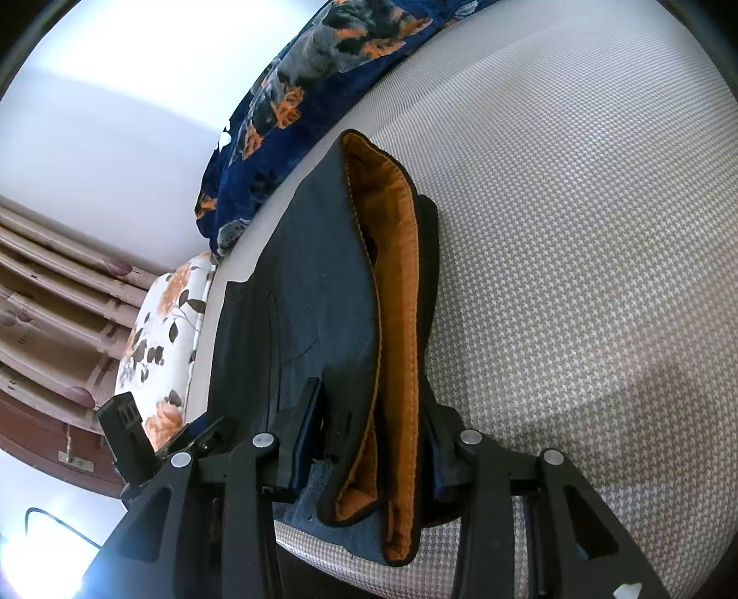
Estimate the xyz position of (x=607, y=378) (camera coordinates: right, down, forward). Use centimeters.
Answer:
(8.3, 2.3, 7.0)

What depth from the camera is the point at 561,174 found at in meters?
0.100

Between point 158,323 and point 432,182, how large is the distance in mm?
803

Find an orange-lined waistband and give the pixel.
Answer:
(392, 286)

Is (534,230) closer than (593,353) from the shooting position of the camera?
No

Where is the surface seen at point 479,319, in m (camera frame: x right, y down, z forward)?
(0.049, 0.003, 0.118)

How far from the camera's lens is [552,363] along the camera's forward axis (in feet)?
0.290

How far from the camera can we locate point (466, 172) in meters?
0.146

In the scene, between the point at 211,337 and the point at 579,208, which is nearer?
the point at 579,208

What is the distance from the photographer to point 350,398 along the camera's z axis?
0.320 ft

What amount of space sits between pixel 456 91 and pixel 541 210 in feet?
0.507

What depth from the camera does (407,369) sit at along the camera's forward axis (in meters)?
0.098

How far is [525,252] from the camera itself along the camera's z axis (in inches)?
4.29

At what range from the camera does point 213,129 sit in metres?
0.500

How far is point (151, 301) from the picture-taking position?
740 millimetres

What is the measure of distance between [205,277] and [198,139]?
0.375 meters

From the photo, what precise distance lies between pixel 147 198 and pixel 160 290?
12.07 inches
